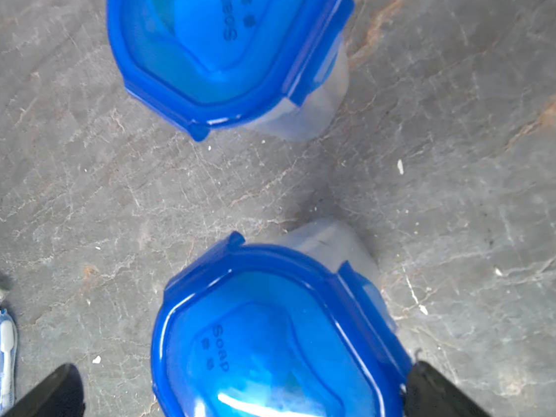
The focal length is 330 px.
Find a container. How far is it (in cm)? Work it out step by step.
Pixel: (281, 362)
Edges: (151, 356), (406, 353)
Apparent size = √((406 − 151)² + (356 − 353)²) = 255 px
Actual size ≈ 8.6 cm
Depth = focal length × actual size ÷ apparent size = 330 × 8.6 ÷ 255 = 11.1 cm
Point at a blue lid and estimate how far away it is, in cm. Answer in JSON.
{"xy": [232, 2], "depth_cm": 10.6}
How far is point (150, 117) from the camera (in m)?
0.297
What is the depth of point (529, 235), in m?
0.198
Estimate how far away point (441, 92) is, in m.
0.212
